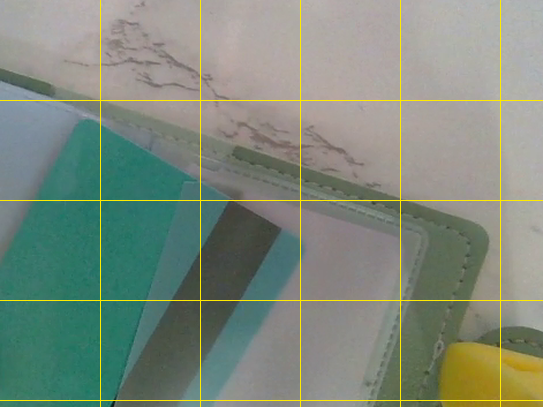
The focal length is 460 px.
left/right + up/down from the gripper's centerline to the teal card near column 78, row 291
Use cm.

left: 2.9 cm, up: 1.3 cm

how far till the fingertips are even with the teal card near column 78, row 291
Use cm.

0.7 cm

